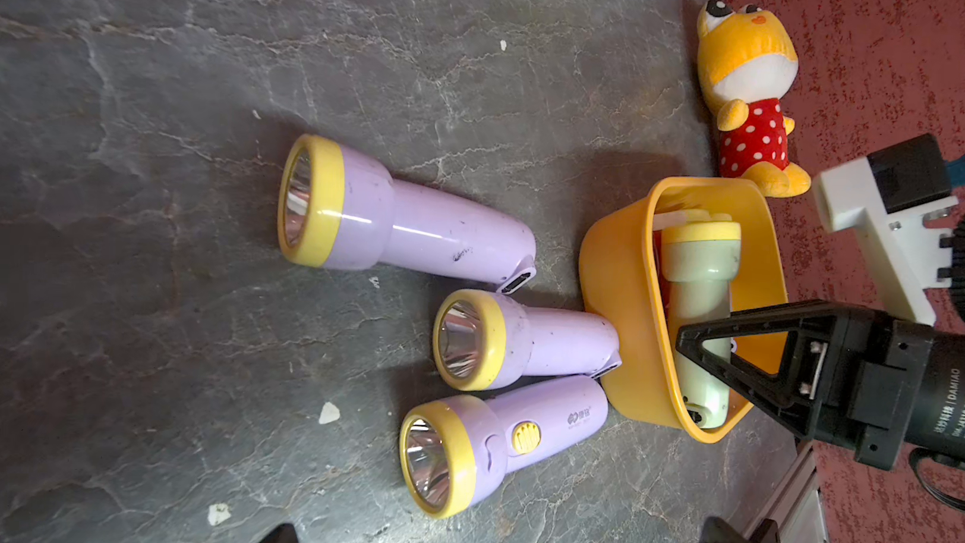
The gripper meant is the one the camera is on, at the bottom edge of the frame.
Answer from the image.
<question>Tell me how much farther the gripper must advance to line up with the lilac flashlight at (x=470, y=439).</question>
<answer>The approach depth from the fingertips to the lilac flashlight at (x=470, y=439) is about 6.3 centimetres.</answer>
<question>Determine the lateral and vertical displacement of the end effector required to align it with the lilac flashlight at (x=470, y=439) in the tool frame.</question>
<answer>To center the lilac flashlight at (x=470, y=439) on the tool axis, the gripper moves 1.2 centimetres to the left and 2.9 centimetres down.</answer>
